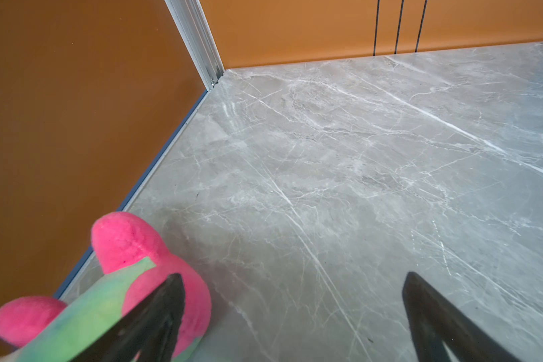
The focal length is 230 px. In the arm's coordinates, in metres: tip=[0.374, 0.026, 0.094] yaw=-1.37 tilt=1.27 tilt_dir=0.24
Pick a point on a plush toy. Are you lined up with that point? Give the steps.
Plush toy: at (53, 329)
Going straight down, the gripper lands at: (313, 330)
Offset right in the picture ≈ -0.135 m
Offset up in the picture ≈ -0.006 m
Picture right, in the arm's axes = (cos(yaw), sin(yaw)) = (cos(-1.37), sin(-1.37)) = (0.199, -0.980)
Picture up, in the arm's axes = (-sin(yaw), cos(yaw)) = (0.980, 0.199)
Move = offset right × picture right + offset up × picture up = -0.135 × (0.199, -0.980) + (-0.006) × (0.980, 0.199) = (-0.033, 0.131) m
Target = tip + move = (0.374, 0.026) + (-0.033, 0.131) = (0.341, 0.157) m
Distance to move = √((-0.033)² + 0.131²) = 0.135 m
Lined up (within 0.02 m)? 0.135 ≥ 0.02, so no
